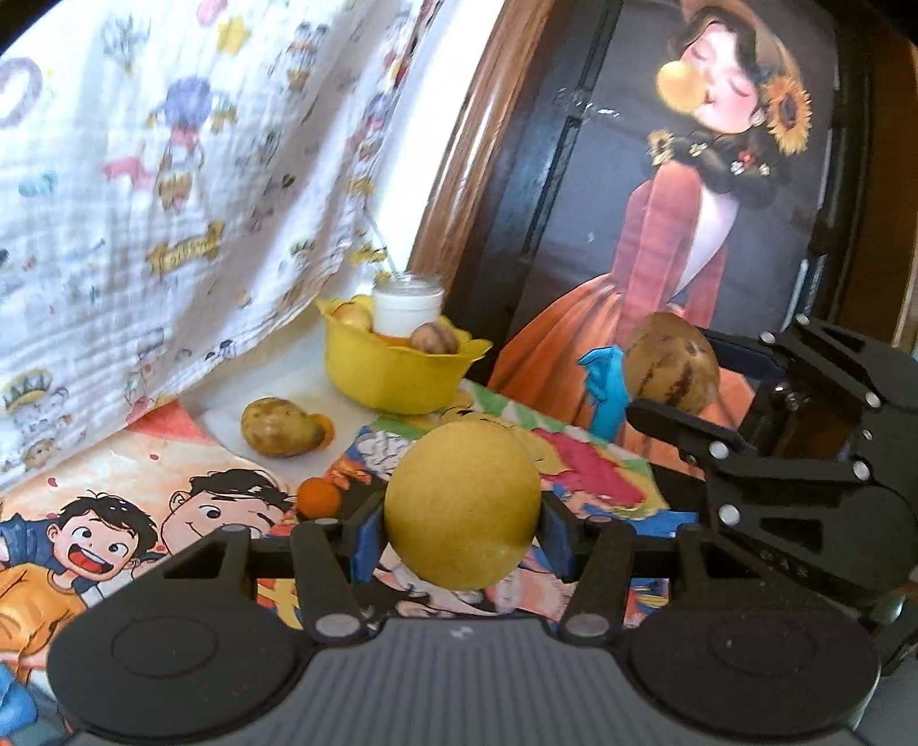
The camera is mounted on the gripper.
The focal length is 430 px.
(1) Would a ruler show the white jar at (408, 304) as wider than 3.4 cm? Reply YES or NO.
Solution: YES
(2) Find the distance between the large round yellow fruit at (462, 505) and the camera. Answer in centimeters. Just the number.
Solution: 11.7
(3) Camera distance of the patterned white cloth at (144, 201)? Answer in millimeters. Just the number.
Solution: 170
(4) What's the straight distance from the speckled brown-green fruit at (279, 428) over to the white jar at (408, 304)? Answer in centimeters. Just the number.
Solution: 20.3
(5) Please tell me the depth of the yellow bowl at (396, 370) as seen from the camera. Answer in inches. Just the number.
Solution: 17.7
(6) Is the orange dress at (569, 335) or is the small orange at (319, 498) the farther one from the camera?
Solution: orange dress
